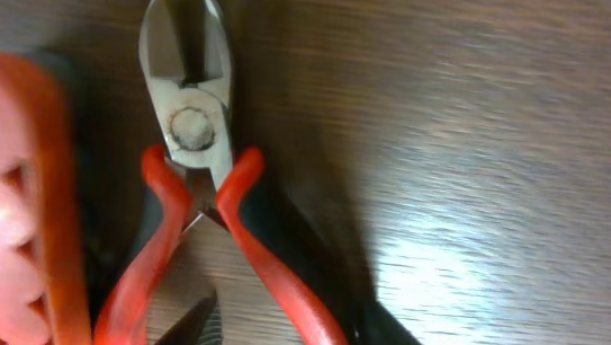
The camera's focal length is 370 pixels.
From where the picture was taken, the spot at pixel (x=389, y=11) is about 67mm away.
From where the picture was taken, the orange strip at (x=6, y=229) is about 60mm away.
The spot at pixel (x=59, y=289) and the spot at pixel (x=528, y=320) differ in depth, and the closer of them is the spot at pixel (x=59, y=289).
In the real scene, the orange strip at (x=6, y=229) and the spot at pixel (x=59, y=289) are separated by 16mm, point to point.
The spot at pixel (x=389, y=11) and the spot at pixel (x=479, y=194) sit about 44mm from each other.
The 3D distance between the spot at pixel (x=550, y=206) and the spot at pixel (x=550, y=123) comes to 20mm.
The photo places the spot at pixel (x=252, y=55) at a depth of 70mm.
The distance between the lens and the spot at pixel (x=479, y=194) is 82mm.
